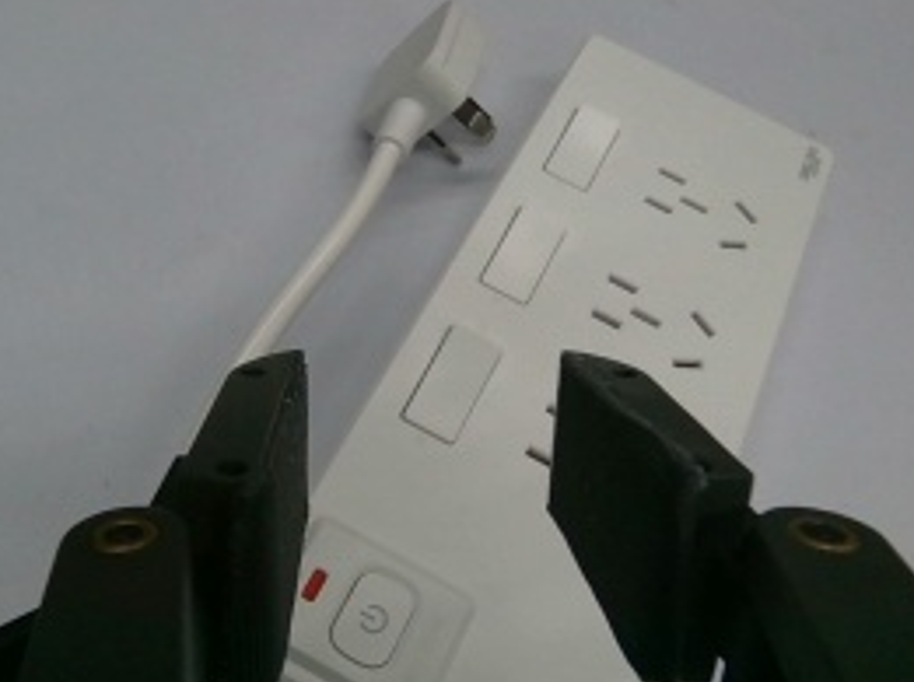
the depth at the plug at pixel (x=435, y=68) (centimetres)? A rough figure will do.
21 centimetres.
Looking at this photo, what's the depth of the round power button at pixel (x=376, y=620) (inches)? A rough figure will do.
6 inches.
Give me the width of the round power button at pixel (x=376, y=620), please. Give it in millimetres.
13 millimetres.
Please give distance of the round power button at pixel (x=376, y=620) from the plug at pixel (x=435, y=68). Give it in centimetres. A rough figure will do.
15 centimetres.
